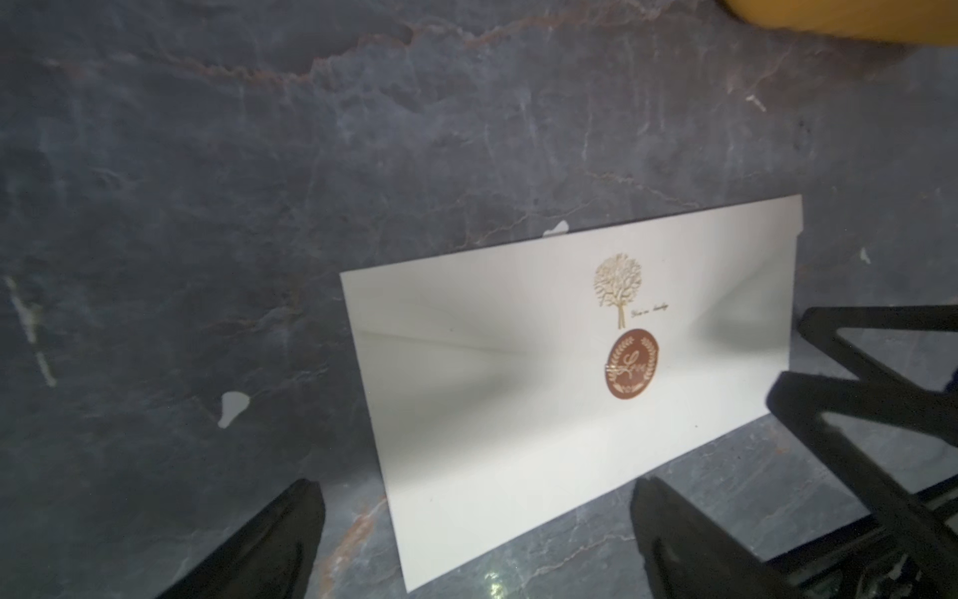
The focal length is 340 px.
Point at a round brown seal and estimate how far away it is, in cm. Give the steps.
Location: (633, 358)
Endpoints: (618, 397), (645, 330)
Size in the image = √((645 - 618)² + (397 - 330)²) = 72 px
Real size ≈ 3.0 cm
Distance from the camera = focal length · real size / size in the image = 340 · 3.0 / 72 = 14.2 cm
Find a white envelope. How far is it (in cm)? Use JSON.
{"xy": [507, 433], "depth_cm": 13.1}
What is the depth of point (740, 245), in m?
0.162
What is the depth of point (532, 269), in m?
0.124
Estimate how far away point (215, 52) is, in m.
0.082
